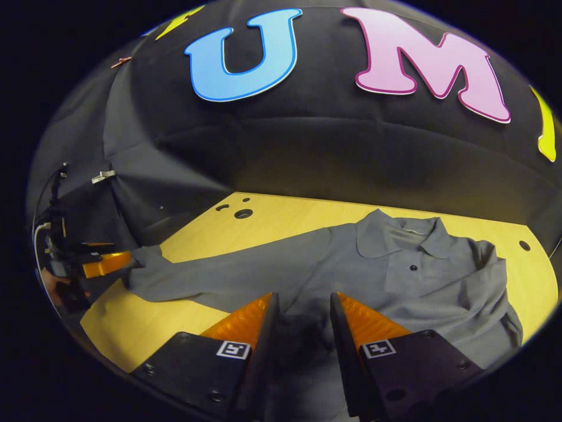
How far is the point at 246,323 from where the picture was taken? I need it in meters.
0.098 m.
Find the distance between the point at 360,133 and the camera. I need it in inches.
13.3 in.
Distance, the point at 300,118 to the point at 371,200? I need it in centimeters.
29.4 cm.
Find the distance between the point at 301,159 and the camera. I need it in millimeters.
439 mm.
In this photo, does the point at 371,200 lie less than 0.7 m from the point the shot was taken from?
Yes.
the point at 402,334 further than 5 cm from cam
Yes.
